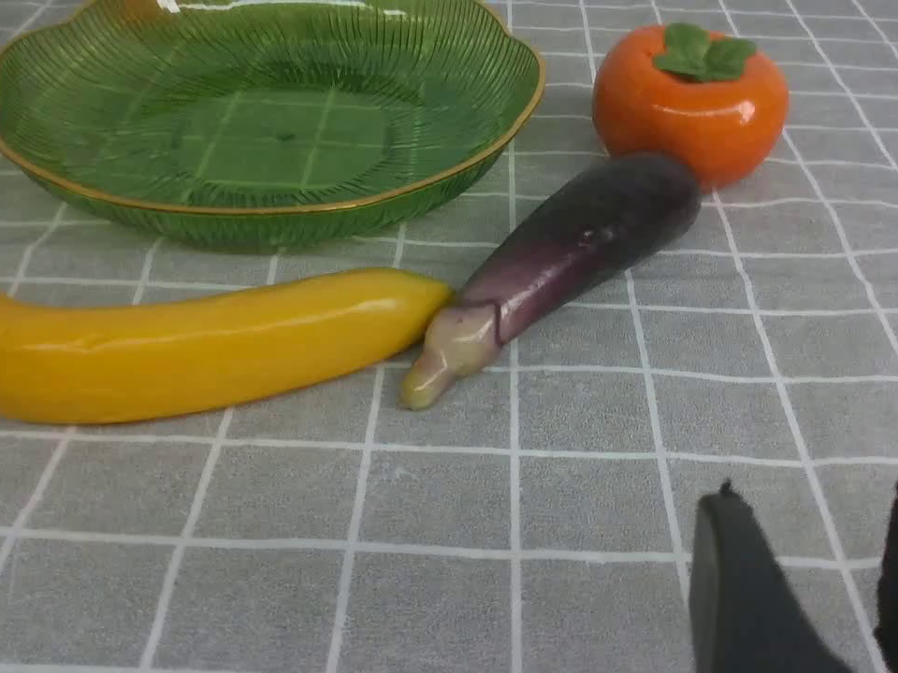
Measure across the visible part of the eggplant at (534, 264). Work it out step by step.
Actual span ~ 3.4 cm
Endpoints: (512, 232), (561, 305)
Span in the image = sqrt((561 - 512)**2 + (305 - 232)**2) = 88 px
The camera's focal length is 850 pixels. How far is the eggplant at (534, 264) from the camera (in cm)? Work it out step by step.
Depth = focal length * actual span / span in the image = 850 * 3.4 / 88 = 32.8 cm
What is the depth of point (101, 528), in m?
0.250
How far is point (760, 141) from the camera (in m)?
0.373
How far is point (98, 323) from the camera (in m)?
0.266
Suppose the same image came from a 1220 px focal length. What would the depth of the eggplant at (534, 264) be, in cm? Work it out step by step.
Depth = focal length * actual span / span in the image = 1220 * 3.4 / 88 = 47.1 cm
